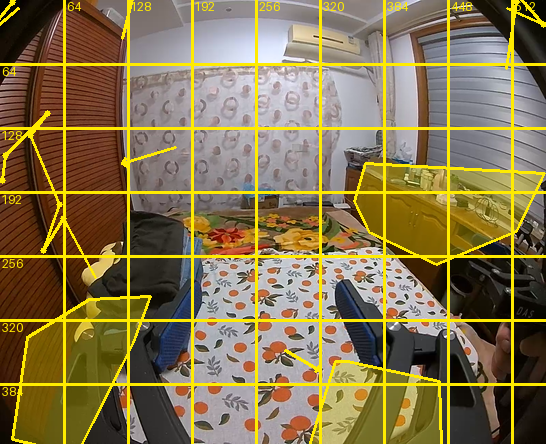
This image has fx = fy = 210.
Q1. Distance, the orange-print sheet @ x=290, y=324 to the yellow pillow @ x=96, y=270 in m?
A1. 0.61 m.

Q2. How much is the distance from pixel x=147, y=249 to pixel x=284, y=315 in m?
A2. 0.27 m.

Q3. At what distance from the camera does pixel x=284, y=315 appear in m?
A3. 0.36 m.

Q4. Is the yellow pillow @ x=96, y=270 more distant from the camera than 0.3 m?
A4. Yep.

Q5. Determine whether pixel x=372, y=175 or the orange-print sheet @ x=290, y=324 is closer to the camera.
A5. The orange-print sheet @ x=290, y=324.

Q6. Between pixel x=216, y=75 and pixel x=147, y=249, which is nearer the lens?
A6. Pixel x=147, y=249.

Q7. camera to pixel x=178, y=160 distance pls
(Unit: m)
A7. 1.92 m.

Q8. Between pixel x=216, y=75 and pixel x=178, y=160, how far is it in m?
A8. 0.95 m.

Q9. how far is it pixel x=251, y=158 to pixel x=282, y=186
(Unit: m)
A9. 0.42 m.

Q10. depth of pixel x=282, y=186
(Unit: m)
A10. 2.15 m.

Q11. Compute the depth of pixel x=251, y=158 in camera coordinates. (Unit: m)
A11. 2.01 m.

